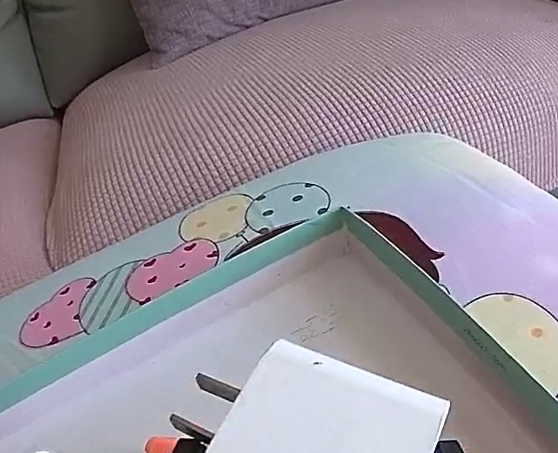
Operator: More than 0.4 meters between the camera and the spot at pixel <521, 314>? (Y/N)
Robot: N
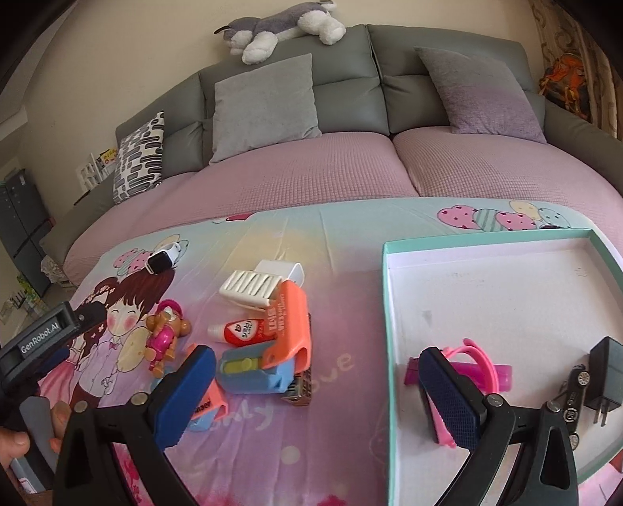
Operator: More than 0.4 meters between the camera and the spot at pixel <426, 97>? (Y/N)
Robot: Y
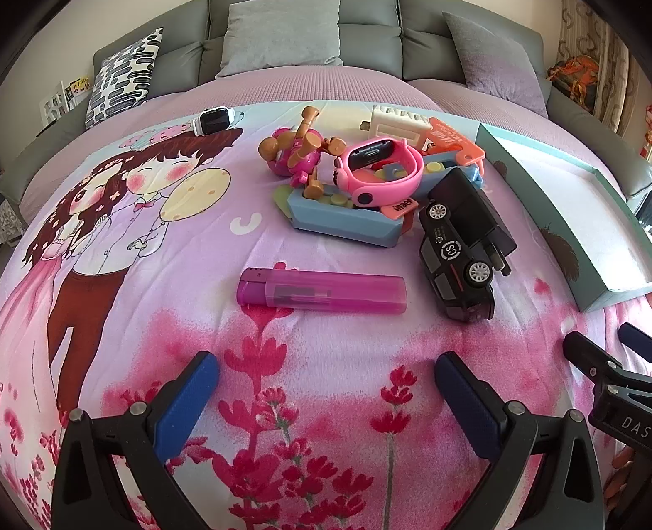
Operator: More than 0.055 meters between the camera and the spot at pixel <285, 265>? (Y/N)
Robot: Y
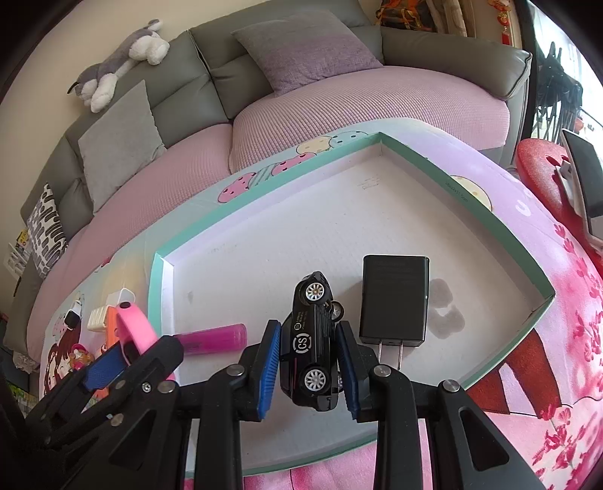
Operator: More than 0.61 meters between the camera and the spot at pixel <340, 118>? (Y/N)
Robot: N
